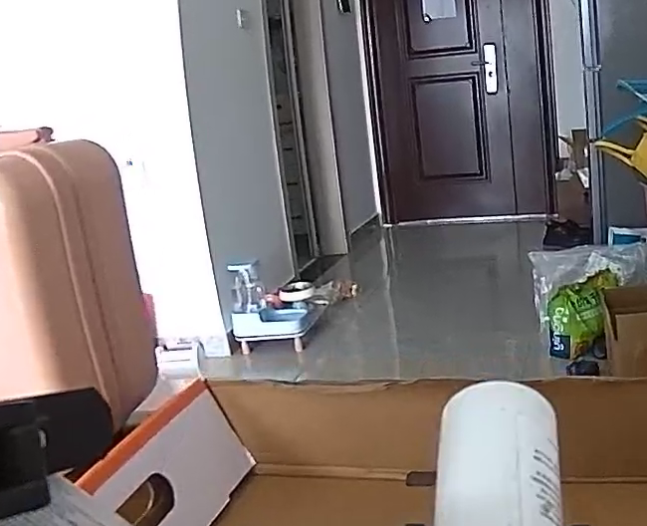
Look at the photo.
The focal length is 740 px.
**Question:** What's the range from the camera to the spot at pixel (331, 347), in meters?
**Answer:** 2.900 meters

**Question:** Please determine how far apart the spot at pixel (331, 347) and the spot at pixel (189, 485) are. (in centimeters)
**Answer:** 249.1 centimeters

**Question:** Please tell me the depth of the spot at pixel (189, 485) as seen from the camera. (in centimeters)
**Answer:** 42.0 centimeters

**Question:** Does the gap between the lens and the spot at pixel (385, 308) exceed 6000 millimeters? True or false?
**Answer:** false

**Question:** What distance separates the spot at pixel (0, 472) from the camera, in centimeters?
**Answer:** 11.5 centimeters

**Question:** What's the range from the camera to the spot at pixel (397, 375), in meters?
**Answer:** 2.570 meters

